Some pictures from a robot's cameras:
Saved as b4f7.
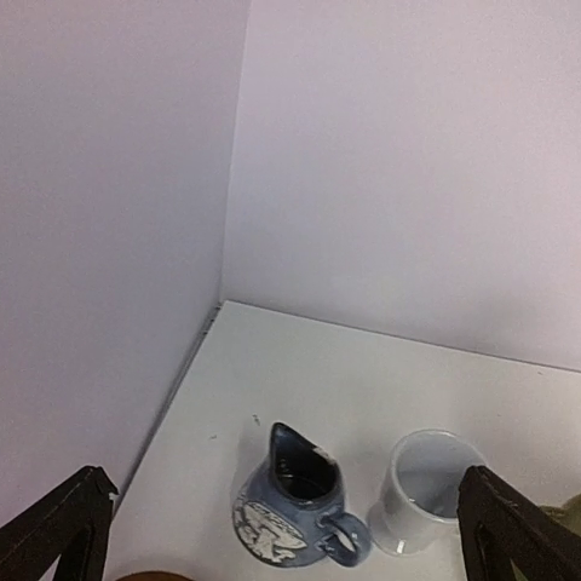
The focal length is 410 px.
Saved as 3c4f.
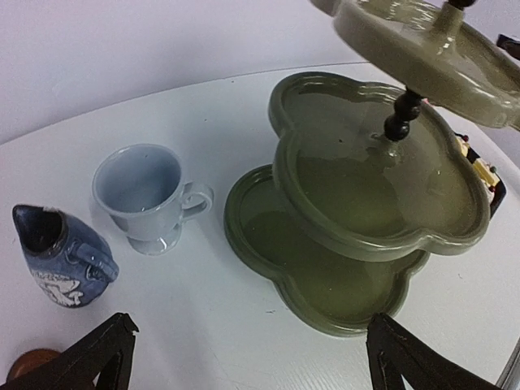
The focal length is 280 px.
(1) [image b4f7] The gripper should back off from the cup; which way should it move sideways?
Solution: left
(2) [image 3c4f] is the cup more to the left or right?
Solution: left
